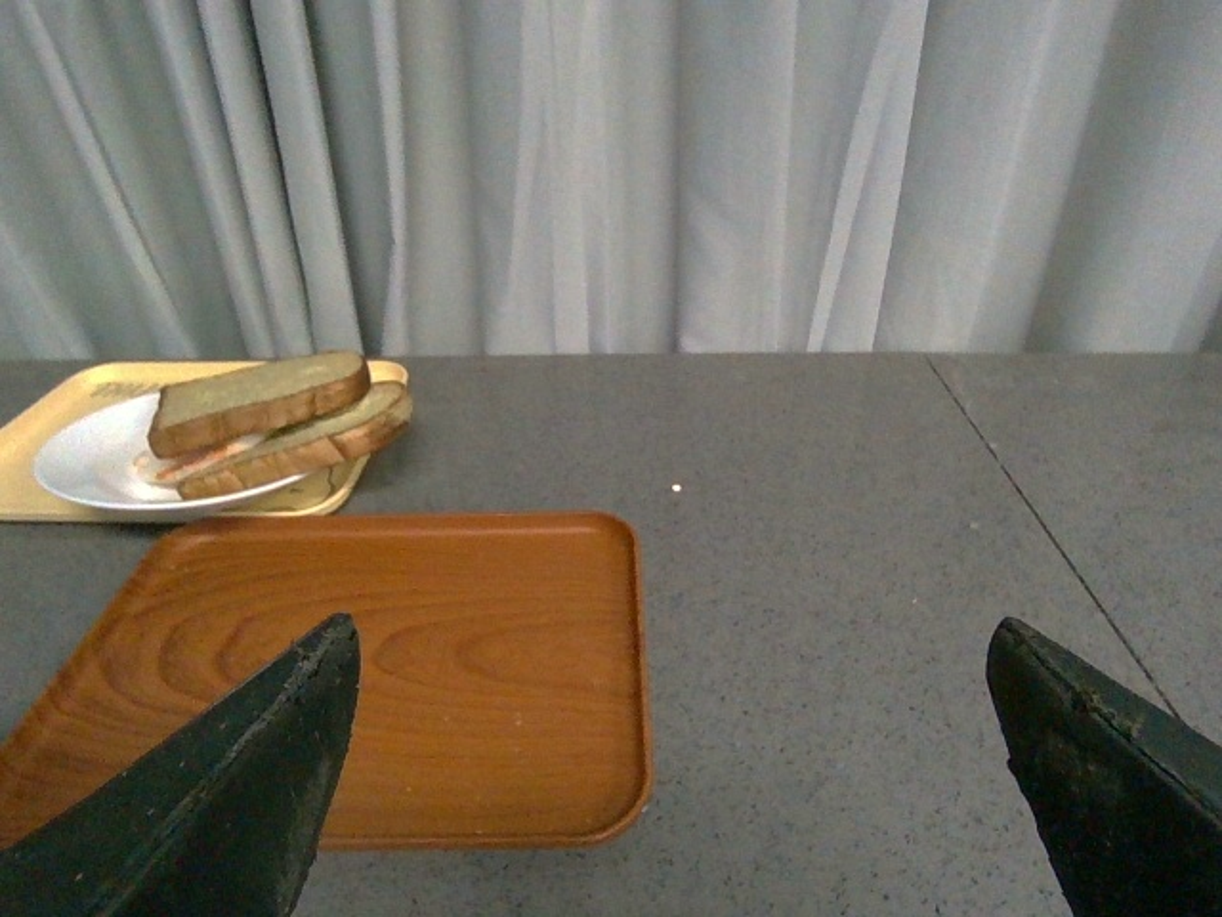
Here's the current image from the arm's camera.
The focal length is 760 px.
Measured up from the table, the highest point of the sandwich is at 8.4 cm.
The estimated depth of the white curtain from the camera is 64.6 cm.
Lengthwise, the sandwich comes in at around 16.6 cm.
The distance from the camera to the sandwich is 48.6 cm.
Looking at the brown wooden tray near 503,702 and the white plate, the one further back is the white plate.
